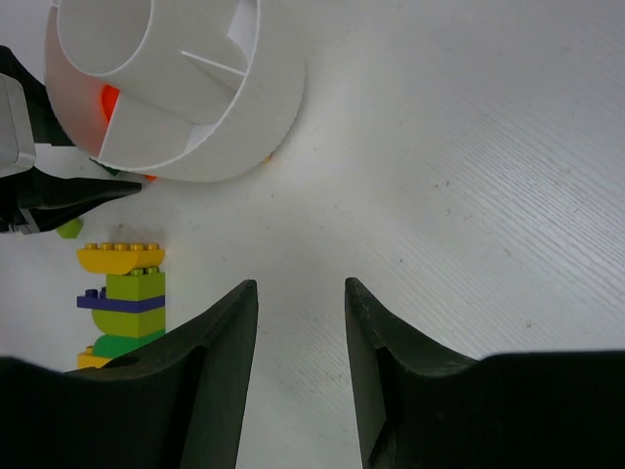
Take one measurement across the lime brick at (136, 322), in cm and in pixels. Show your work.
Physical span ≈ 5.3 cm
Endpoints: (96, 324), (165, 322)
Apparent span = √((165 - 96)² + (324 - 322)²) = 69 px
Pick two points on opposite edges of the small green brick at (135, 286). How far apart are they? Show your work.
Physical span ≈ 2.3 cm
Endpoints: (135, 270), (135, 300)
Apparent span = 300 - 270 = 30 px
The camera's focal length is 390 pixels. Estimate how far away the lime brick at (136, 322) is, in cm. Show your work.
Distance = focal length × physical span / apparent span = 390 × 5.3 / 69 = 30.0 cm
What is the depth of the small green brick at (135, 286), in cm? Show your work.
Distance = focal length × physical span / apparent span = 390 × 2.3 / 30 = 29.9 cm
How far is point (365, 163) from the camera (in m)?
0.268
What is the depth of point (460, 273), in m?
0.250
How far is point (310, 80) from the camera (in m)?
0.280
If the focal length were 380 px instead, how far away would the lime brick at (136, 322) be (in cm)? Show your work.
Distance = focal length × physical span / apparent span = 380 × 5.3 / 69 = 29.2 cm
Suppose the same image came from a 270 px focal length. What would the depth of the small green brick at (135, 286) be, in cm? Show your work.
Distance = focal length × physical span / apparent span = 270 × 2.3 / 30 = 20.7 cm
